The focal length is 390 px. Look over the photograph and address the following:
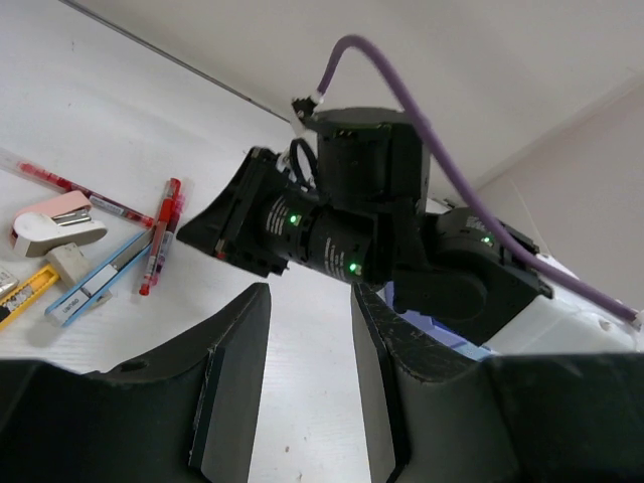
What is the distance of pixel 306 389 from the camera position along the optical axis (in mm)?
412

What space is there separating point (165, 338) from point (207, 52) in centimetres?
42.3

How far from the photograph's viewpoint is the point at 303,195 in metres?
0.302

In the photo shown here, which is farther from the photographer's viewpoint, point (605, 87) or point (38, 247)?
point (605, 87)

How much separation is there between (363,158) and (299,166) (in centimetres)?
10.9

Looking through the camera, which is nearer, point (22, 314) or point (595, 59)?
point (22, 314)

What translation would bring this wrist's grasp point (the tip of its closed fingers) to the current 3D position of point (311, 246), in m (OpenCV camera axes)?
(-0.004, -0.017, 0.129)

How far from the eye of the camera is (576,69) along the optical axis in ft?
2.248

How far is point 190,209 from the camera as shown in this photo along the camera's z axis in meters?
0.427

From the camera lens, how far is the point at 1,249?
0.289m

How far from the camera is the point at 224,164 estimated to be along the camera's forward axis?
1.637 ft

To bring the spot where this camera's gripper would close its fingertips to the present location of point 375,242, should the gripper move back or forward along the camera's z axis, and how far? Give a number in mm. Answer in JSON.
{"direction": "forward", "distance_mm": 102}

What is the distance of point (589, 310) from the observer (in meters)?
0.235

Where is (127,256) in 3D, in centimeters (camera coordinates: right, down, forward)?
(-17.1, 0.8, 33.9)

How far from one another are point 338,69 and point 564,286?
499mm

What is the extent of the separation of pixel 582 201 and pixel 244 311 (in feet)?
2.889

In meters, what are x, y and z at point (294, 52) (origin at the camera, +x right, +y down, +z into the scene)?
(-0.045, -0.289, 0.582)

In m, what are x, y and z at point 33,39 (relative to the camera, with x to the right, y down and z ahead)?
(-0.299, -0.213, 0.401)

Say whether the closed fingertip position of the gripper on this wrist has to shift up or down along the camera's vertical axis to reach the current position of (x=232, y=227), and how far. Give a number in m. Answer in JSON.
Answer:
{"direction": "up", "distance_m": 0.031}

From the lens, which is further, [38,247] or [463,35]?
[463,35]

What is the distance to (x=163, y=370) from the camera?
0.224 feet

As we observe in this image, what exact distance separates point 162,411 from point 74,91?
460 millimetres

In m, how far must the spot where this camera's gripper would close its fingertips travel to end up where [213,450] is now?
0.079

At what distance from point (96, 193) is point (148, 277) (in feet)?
0.307

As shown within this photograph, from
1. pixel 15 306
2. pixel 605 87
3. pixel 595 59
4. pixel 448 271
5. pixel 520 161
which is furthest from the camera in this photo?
pixel 520 161

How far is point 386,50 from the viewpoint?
1.972 feet

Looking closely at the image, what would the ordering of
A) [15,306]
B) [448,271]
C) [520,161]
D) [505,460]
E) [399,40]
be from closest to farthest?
[505,460], [448,271], [15,306], [399,40], [520,161]
